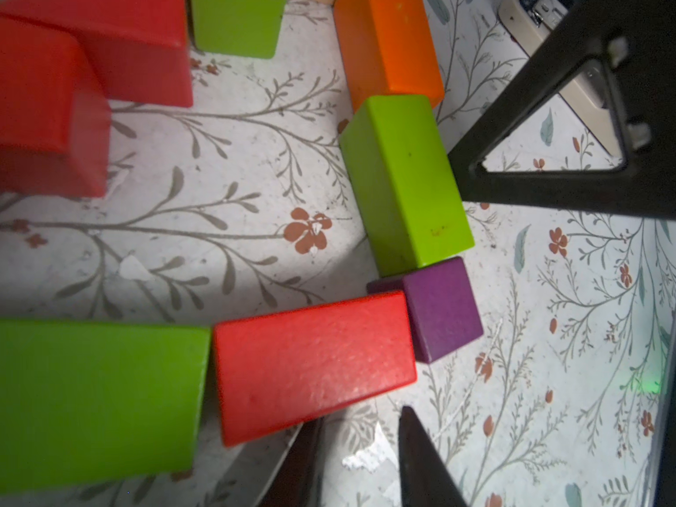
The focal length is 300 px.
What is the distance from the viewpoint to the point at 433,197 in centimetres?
10.9

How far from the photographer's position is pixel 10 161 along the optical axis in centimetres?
7.4

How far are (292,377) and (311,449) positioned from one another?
0.02 meters

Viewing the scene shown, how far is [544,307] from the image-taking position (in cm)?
16.4

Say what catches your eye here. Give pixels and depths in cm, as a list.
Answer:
- red brick (313, 359): 8.3 cm

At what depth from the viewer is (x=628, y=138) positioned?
0.247ft

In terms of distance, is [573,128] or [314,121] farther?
[573,128]

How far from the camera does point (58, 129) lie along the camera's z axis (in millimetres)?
71

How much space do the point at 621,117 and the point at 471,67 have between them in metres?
0.12

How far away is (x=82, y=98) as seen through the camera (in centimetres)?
7.9

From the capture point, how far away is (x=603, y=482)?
0.517ft

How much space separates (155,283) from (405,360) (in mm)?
82

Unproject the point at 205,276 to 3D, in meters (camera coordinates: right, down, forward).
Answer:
(-0.044, 0.007, 0.103)

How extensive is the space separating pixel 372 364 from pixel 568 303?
0.16 meters

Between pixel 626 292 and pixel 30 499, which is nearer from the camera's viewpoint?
pixel 30 499

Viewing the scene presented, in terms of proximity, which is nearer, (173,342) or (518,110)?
(173,342)

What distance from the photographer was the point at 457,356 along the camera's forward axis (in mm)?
136

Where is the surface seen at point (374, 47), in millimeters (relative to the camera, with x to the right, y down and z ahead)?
(15, -75, 115)
